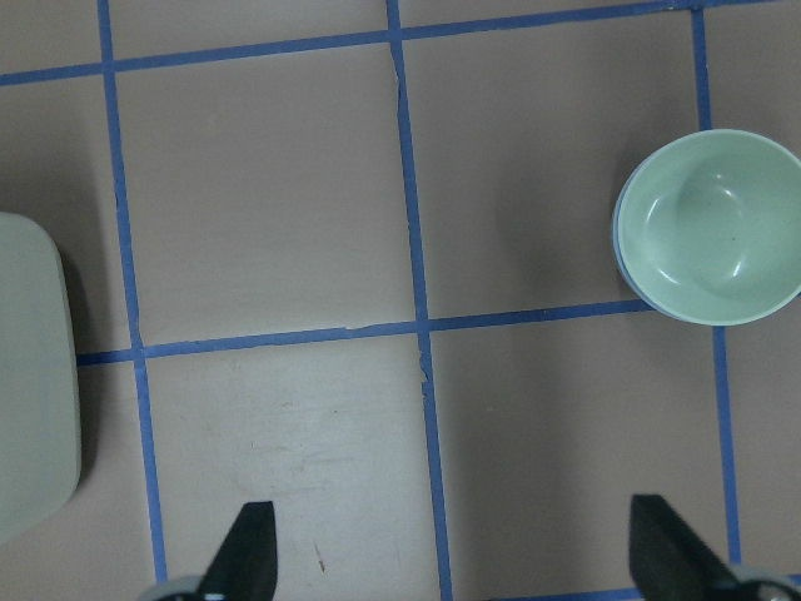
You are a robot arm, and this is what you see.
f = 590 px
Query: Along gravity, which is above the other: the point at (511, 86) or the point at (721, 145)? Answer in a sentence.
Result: The point at (721, 145) is higher.
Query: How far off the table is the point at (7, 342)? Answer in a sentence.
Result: Its height is 3.2 inches.
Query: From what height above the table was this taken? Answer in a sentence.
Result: It's 18.7 inches up.
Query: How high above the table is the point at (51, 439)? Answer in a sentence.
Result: Its height is 2.2 inches.
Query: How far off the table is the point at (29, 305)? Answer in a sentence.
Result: Its height is 2.2 inches.
